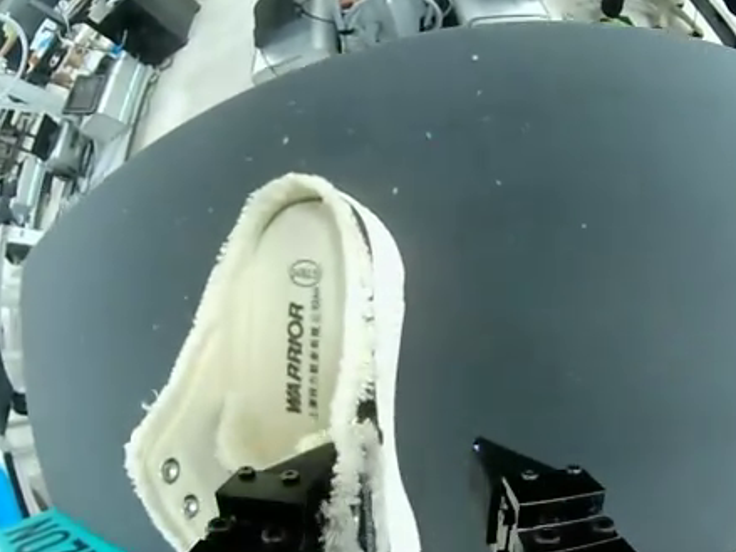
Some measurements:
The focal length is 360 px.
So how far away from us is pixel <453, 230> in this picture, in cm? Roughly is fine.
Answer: 17 cm
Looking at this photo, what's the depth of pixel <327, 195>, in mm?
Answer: 135 mm
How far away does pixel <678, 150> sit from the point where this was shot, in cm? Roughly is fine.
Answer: 13 cm
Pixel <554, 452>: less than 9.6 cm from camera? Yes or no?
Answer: no
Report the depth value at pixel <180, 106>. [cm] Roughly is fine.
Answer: 139 cm
